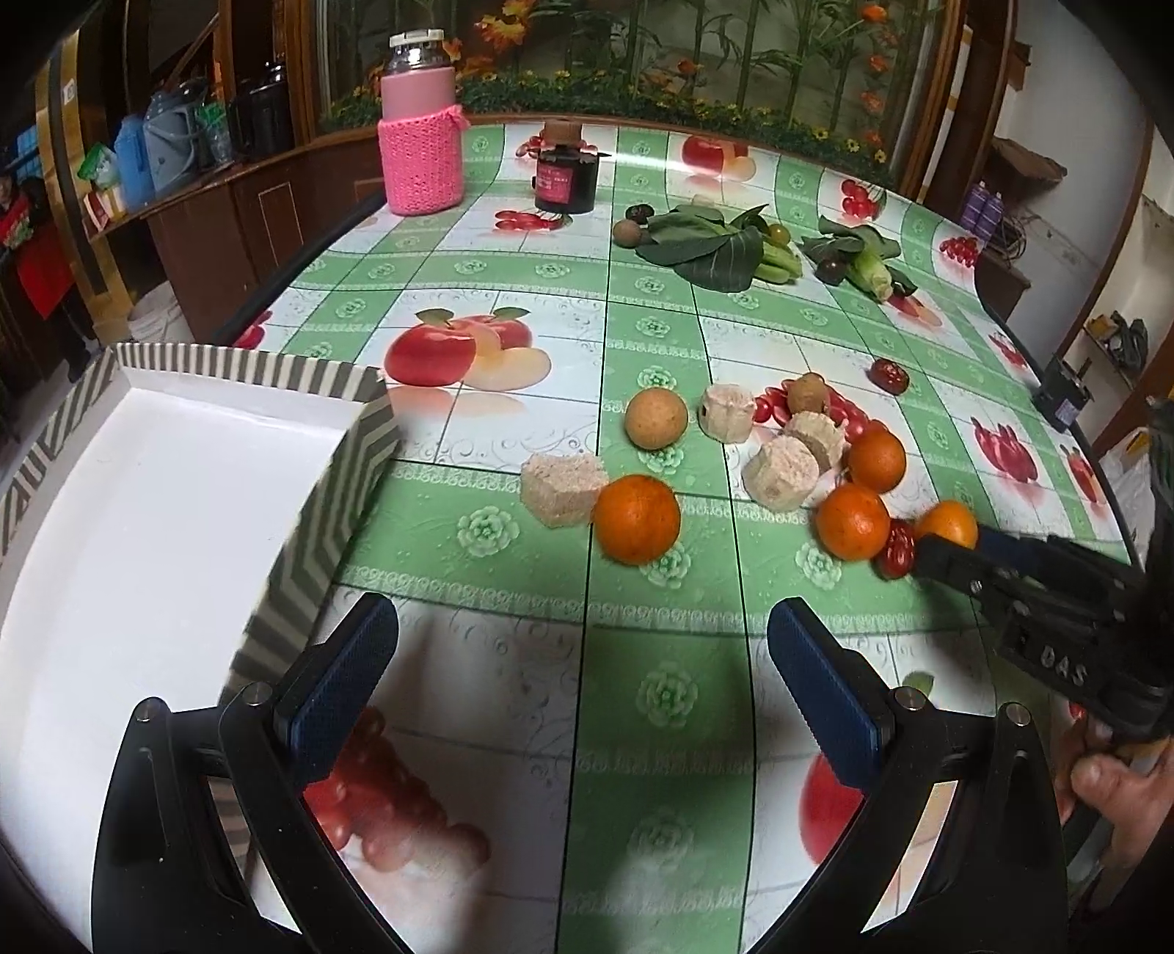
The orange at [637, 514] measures 30 millimetres across.
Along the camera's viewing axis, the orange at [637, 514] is 147 millimetres out.
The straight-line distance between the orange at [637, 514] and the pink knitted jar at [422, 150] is 372 millimetres.
